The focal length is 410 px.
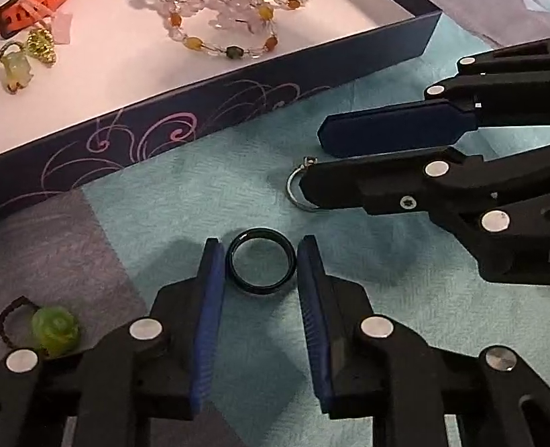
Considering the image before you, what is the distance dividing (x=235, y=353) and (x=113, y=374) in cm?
5.6

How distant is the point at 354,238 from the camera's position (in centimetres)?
14.8

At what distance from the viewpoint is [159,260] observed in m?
0.131

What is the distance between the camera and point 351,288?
0.100 metres

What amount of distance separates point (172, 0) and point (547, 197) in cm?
19.1

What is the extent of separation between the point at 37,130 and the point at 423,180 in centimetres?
14.4

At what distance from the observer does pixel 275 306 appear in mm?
131

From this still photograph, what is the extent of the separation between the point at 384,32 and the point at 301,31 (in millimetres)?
51

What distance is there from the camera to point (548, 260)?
8.0cm

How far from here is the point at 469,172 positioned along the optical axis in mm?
103

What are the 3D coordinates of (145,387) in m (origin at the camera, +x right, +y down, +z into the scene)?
(-0.024, 0.032, 0.071)

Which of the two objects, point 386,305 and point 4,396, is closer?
point 4,396

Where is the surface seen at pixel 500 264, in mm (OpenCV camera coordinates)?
(53, 12, 88)

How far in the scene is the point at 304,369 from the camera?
0.401ft

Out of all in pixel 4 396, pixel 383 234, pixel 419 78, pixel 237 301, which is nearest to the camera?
pixel 4 396

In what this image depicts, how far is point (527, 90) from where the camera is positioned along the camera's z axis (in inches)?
4.91

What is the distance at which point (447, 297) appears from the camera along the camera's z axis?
141 mm

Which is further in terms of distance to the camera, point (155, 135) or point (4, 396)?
point (155, 135)

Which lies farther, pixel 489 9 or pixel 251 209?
pixel 489 9

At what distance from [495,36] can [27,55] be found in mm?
295

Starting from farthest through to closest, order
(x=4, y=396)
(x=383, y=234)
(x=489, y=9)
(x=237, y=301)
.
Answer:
(x=489, y=9) → (x=383, y=234) → (x=237, y=301) → (x=4, y=396)

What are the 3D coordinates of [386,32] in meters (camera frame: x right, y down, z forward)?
(0.052, -0.085, 0.169)

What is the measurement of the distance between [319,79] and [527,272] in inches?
4.79
